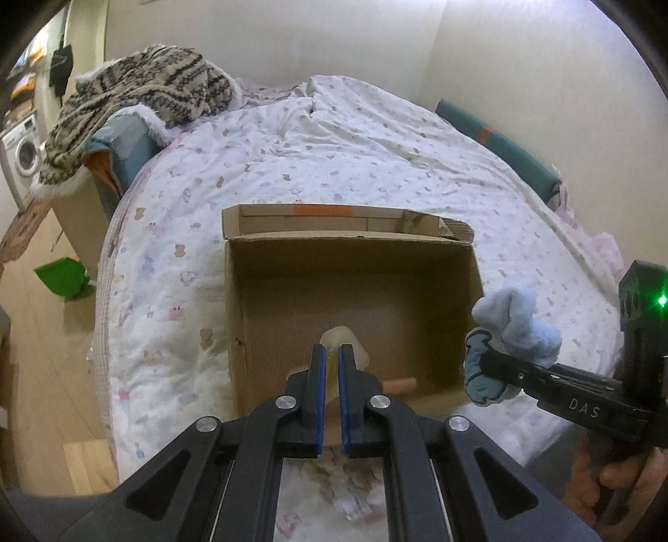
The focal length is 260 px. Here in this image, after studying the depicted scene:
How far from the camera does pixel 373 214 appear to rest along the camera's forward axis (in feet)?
1.42

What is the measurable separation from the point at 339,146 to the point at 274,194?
360 millimetres

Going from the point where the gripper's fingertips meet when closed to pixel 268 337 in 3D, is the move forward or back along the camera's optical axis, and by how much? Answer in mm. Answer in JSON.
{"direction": "forward", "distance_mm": 164}

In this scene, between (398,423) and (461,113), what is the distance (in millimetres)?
1607

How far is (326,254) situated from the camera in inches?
10.52

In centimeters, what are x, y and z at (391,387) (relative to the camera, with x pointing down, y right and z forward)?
(12.9, 7.6, 29.7)

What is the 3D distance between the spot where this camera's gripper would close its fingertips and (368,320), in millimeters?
207

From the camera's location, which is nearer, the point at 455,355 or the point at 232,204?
the point at 455,355

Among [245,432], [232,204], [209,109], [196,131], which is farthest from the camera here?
[209,109]

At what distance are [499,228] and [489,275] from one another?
259 mm

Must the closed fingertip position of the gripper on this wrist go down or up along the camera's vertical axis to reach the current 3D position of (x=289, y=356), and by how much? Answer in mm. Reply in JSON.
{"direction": "down", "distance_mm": 51}

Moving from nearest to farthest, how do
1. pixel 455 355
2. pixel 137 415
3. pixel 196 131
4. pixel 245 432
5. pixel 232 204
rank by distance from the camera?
pixel 245 432 < pixel 137 415 < pixel 455 355 < pixel 232 204 < pixel 196 131

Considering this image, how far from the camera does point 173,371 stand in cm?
26.2

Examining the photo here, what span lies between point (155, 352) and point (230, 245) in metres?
0.18

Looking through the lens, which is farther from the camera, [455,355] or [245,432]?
[455,355]

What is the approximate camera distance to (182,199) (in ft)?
1.28

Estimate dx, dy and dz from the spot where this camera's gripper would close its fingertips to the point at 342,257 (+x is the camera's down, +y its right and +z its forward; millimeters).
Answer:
(-64, 14, 151)

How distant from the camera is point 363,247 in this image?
0.863 ft

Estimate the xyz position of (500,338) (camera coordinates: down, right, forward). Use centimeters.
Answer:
(4.1, 12.7, 15.9)

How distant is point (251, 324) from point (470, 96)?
1695 mm

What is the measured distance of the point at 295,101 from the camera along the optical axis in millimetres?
844

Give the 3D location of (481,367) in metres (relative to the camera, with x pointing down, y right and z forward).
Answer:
(0.064, 0.116, 0.167)

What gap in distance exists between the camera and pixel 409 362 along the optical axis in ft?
1.07

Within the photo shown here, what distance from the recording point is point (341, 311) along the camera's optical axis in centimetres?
32.6

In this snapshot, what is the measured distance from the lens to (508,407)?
29.1cm

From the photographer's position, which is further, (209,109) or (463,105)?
(463,105)

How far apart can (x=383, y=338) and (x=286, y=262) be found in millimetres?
162
